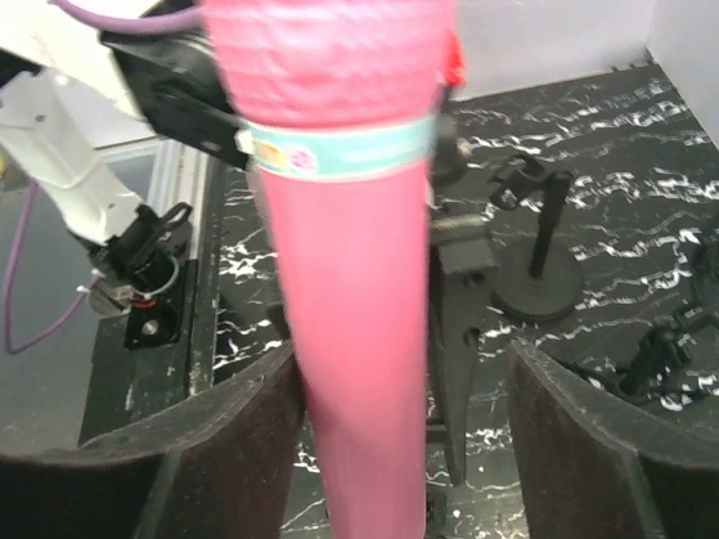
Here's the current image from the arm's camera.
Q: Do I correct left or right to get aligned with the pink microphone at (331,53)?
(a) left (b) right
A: (a) left
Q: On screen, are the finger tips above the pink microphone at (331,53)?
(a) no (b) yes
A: (a) no
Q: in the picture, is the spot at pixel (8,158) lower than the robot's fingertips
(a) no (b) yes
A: (a) no
